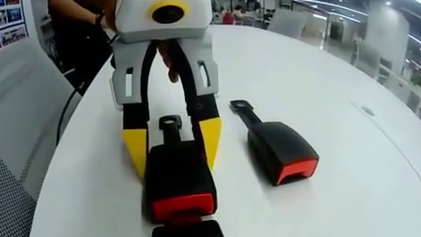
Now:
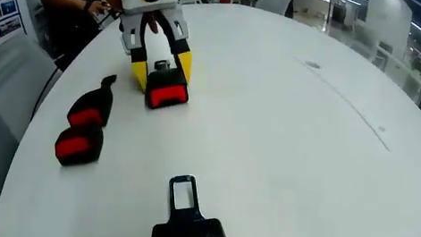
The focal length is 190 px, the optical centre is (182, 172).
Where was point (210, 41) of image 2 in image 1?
[268, 74]
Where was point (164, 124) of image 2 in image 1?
[301, 213]
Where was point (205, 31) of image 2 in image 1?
[251, 59]
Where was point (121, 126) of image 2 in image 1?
[242, 214]
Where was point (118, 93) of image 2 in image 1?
hidden
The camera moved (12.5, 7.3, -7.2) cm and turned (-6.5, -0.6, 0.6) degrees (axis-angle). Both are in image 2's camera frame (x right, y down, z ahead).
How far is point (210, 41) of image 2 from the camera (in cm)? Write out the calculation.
In image 1: (268, 74)
Lens distortion: too large to triangulate
Depth by eye ≈ 39.8 cm
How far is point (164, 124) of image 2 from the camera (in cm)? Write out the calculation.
In image 1: (301, 213)
Lens distortion: too large to triangulate
Depth by eye ≈ 21.1 cm
